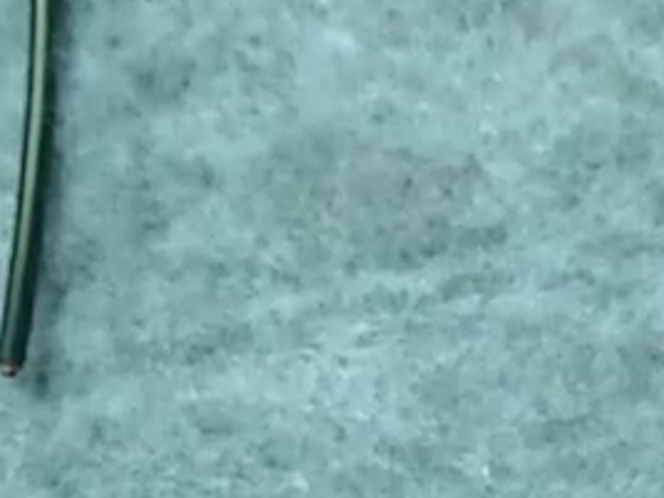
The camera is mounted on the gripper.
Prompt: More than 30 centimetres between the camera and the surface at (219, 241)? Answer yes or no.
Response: no

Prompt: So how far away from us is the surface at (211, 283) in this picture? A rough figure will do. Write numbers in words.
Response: fourteen centimetres

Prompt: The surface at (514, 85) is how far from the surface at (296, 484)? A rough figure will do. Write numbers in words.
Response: five centimetres

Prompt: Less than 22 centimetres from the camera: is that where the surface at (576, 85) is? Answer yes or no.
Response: yes

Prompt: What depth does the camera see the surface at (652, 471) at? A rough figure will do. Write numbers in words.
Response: twelve centimetres

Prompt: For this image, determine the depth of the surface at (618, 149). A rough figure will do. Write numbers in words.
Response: thirteen centimetres

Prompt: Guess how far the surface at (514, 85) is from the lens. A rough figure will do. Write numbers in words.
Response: fourteen centimetres

